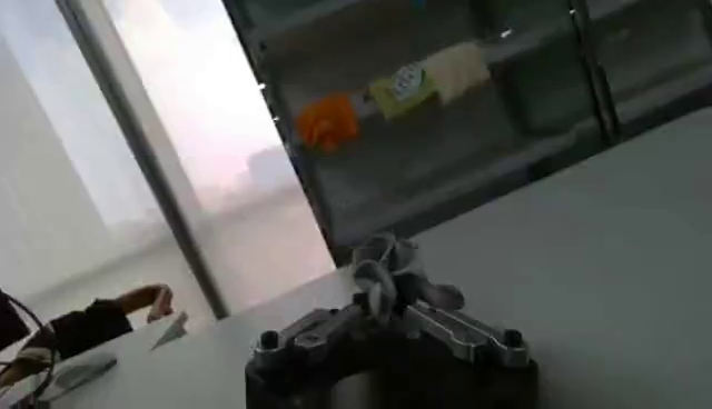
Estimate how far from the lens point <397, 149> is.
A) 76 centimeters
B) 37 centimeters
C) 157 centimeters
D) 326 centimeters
C) 157 centimeters
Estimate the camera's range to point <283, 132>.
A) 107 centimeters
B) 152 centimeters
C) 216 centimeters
A) 107 centimeters
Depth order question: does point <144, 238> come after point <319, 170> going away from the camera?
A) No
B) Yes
B) Yes
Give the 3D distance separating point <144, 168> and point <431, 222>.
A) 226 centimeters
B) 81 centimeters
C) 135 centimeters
C) 135 centimeters
